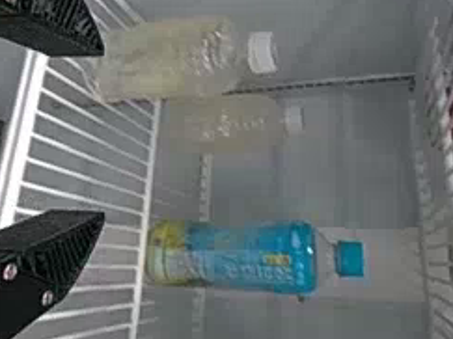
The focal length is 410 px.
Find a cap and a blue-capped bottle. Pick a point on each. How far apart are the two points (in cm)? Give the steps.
Cap: at (261, 47), depth ≈ 29.5 cm
Blue-capped bottle: at (278, 257), depth ≈ 34.9 cm
Offset in the image plane ≈ 17.2 cm
Depth offset = 34.9 - 29.5 = 5.4 cm
Distance = √(offset in the image plane² + depth offset²) = √(17.2² + 5.4²) = 18.0 cm
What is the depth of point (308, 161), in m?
0.557
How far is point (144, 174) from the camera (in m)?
0.419
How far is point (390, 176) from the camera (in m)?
0.519
